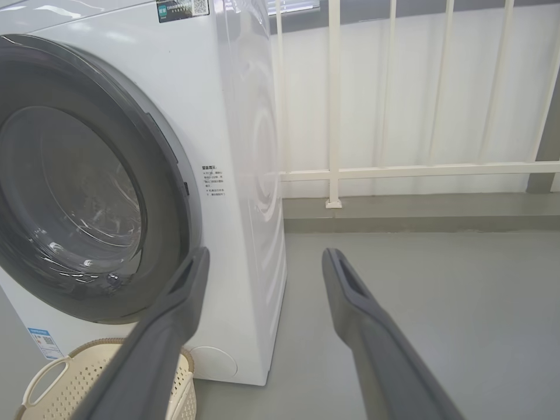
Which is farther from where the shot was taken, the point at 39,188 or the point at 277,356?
the point at 277,356

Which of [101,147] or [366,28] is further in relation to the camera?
[366,28]

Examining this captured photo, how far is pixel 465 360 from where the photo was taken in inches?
24.38

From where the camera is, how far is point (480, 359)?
620 millimetres

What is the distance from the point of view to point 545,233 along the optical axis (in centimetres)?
106.0

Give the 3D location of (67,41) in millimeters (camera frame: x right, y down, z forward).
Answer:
(-282, -225, 346)

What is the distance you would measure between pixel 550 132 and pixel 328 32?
2.718 feet

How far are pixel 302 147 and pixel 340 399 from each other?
85.6 centimetres

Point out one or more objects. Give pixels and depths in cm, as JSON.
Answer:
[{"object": "white railing", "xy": [409, 170], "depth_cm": 112.3}]

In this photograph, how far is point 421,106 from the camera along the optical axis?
1.069 meters

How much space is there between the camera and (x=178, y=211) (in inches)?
14.87

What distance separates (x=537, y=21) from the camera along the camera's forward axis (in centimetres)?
88.5

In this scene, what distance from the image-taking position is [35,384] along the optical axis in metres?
0.462

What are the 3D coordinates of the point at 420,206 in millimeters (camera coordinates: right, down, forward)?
(546, -14, 1161)

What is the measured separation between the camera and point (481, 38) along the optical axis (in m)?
0.958

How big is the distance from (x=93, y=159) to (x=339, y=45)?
87.4cm

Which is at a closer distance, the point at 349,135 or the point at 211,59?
the point at 211,59

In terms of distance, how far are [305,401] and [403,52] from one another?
3.557 ft
